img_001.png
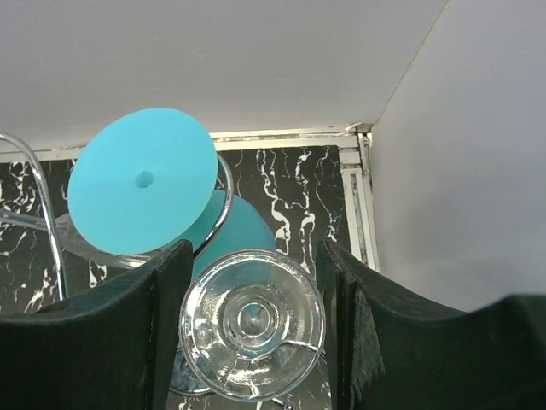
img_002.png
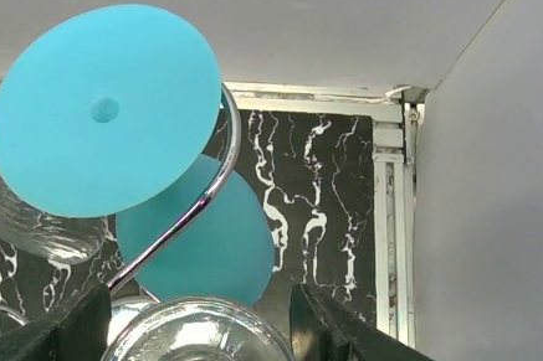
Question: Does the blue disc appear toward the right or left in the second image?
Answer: left

